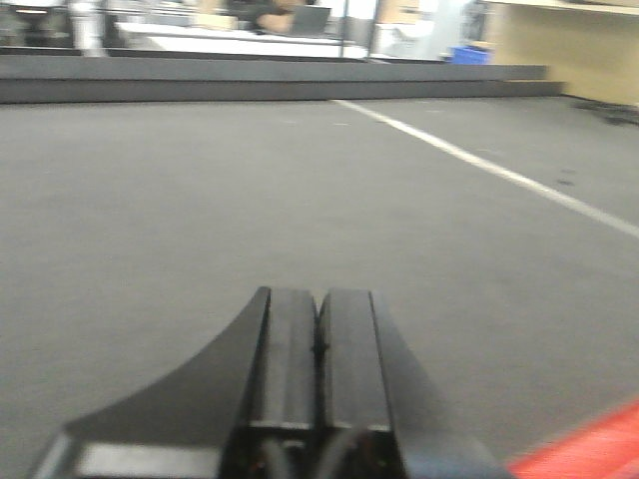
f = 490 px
Quick sanity check: the belt at 200,200 more than 30 inches out from the camera? Return a boolean. -> False
Okay, point 392,334 versus point 229,106: which one's closer to the camera? -> point 392,334
Say which is more distant from the camera: point 278,207 or point 319,454. -> point 278,207
Looking at this photo, what's the depth of point 127,354 (inches)? Leave out the unit. -> 12.1
Depth estimate for point 204,281, please. (Unit: inches) Leave out the unit. -> 15.2
